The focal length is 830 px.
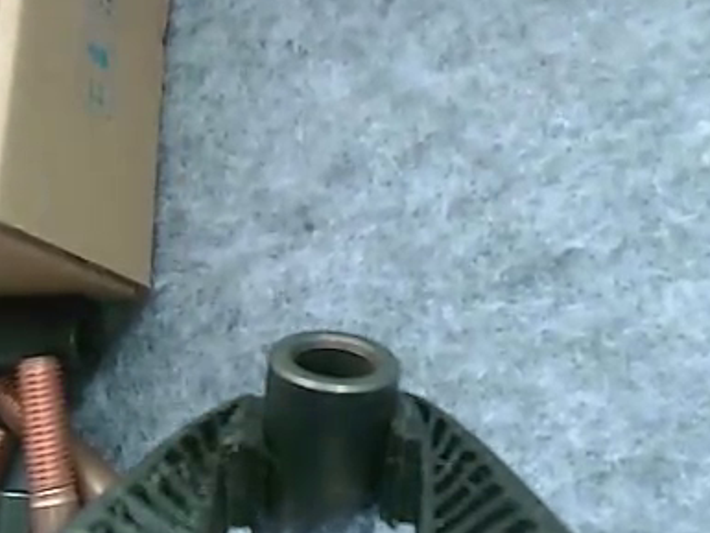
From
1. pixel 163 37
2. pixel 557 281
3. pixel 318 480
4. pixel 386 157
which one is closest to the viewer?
pixel 318 480

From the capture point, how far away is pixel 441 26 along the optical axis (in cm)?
18.5

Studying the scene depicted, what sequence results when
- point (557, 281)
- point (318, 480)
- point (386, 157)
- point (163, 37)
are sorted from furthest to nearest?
point (163, 37)
point (386, 157)
point (557, 281)
point (318, 480)

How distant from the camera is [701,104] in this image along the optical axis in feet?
0.528

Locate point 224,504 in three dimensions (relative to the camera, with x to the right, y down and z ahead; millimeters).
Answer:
(-17, 31, 109)

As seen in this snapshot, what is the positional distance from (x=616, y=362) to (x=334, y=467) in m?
0.067

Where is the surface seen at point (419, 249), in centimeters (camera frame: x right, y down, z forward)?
(1.4, -0.3, 17.4)

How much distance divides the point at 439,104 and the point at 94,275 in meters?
0.082

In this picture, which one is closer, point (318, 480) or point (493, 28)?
point (318, 480)

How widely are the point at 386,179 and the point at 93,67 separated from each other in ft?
0.216

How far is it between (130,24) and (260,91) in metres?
0.033

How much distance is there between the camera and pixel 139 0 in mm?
197

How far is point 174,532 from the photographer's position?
9.6 centimetres

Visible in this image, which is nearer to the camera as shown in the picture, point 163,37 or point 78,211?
point 78,211

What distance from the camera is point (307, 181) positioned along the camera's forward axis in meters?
0.188

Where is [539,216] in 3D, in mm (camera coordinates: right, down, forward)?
(37, -10, 167)

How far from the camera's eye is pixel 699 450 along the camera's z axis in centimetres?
14.6

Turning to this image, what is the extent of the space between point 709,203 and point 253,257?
0.096m

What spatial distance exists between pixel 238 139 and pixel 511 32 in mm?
67

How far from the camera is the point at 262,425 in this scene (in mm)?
117

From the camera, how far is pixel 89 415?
0.192 m

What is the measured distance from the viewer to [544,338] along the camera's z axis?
0.160 m

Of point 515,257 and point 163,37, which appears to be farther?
point 163,37
